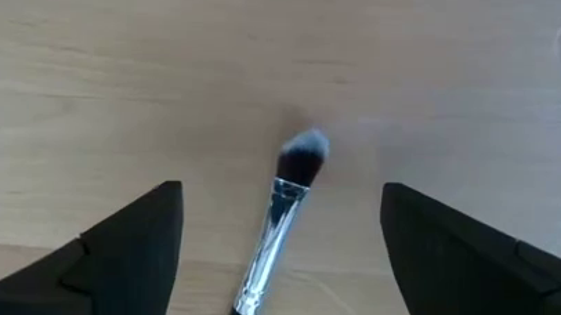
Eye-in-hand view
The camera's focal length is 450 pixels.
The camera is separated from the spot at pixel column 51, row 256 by 6.6 centimetres.
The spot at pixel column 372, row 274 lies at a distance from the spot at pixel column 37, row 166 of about 9.4 centimetres.
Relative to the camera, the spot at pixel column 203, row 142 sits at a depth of 11.2 centimetres.
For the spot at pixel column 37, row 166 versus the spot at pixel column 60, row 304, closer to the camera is the spot at pixel column 60, row 304.
